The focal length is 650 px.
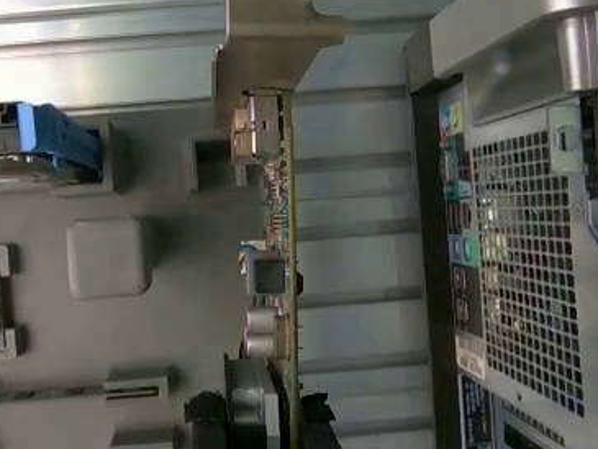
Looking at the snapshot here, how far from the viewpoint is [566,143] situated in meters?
0.24

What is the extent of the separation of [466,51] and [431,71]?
1.66 inches

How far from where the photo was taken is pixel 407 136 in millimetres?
392

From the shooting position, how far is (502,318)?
0.32 m

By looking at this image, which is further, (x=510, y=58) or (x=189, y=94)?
(x=189, y=94)

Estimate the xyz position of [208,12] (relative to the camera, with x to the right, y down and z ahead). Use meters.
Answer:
(-0.053, -0.125, 0.375)

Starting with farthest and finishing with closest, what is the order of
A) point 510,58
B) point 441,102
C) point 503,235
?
point 441,102 → point 503,235 → point 510,58

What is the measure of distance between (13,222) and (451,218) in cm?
24.8

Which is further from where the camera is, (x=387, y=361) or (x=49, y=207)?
(x=387, y=361)

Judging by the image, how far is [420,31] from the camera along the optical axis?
35.0cm

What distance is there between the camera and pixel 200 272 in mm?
373

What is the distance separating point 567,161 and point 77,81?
0.26 m

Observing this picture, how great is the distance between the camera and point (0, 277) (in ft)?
1.13

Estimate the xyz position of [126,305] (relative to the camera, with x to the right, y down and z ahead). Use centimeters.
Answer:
(-10.0, 4.7, 36.6)

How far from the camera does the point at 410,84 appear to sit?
37.1 centimetres

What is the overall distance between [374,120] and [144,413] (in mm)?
218

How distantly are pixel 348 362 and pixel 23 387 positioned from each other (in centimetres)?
19.1

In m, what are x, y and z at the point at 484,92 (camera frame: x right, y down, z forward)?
(0.088, -0.063, 0.321)

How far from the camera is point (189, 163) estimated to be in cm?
33.2

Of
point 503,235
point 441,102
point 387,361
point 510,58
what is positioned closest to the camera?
point 510,58

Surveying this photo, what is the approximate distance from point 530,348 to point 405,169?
13.6 centimetres

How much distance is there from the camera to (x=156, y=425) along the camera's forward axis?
0.37 metres

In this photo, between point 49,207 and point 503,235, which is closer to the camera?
point 503,235
